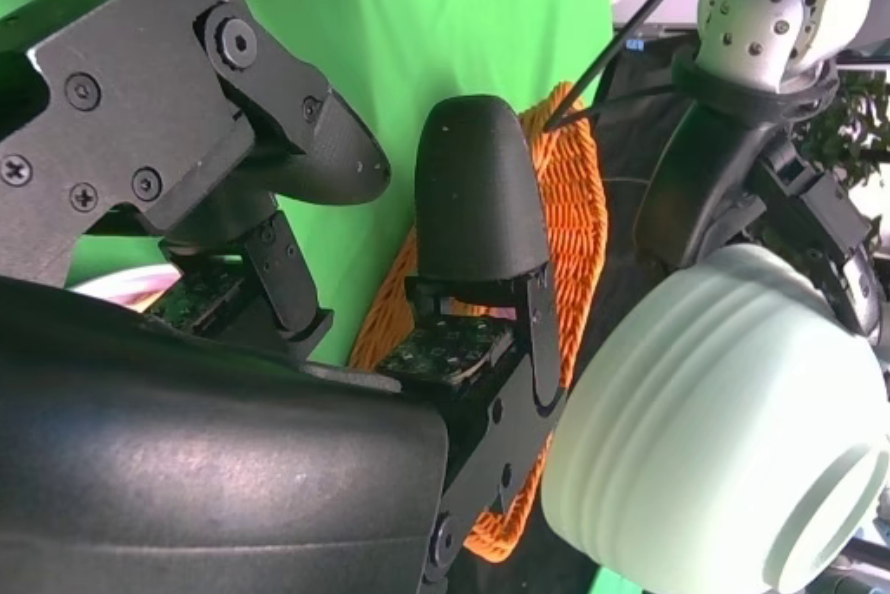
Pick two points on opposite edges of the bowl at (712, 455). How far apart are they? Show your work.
True size ≈ 15.7 cm
Edge pixels: (620, 572), (830, 315)
Size in pixels = √((830 − 620)² + (572 − 315)²) = 332 px
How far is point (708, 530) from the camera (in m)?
0.291
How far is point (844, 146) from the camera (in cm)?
400.1
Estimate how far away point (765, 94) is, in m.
0.297
